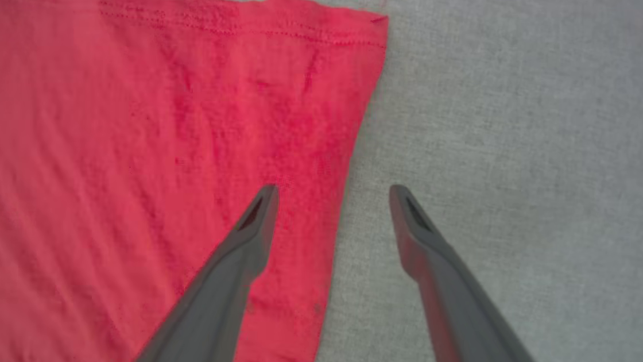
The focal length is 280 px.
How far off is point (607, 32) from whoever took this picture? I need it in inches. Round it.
Roughly 6 in
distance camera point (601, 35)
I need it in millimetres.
Roughly 147 mm
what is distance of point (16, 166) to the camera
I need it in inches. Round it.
Roughly 6 in
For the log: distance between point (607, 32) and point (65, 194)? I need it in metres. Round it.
Roughly 0.33 m
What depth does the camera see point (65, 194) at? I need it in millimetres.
Roughly 165 mm
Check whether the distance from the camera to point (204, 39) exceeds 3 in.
Yes
